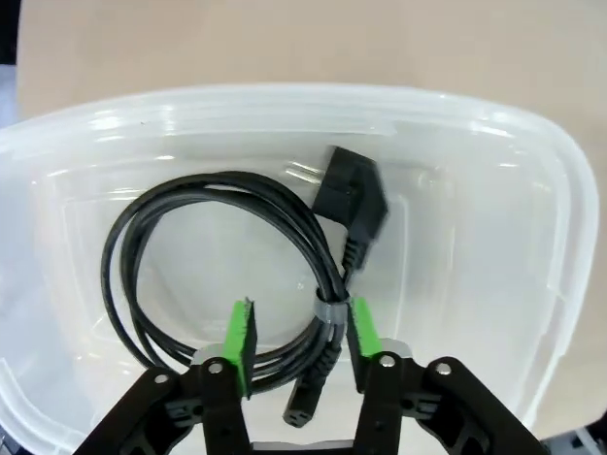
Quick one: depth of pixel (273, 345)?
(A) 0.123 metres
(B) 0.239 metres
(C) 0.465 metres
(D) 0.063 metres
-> B
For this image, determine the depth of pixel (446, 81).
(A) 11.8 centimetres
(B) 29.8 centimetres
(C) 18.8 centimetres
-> C
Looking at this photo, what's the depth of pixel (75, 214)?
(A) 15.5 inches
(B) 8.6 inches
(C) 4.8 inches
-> B
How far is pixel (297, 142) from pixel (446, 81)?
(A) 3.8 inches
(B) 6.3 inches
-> A
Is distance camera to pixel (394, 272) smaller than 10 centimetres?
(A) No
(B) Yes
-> A
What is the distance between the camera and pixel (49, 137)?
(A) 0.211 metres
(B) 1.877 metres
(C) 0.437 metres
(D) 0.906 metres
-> A
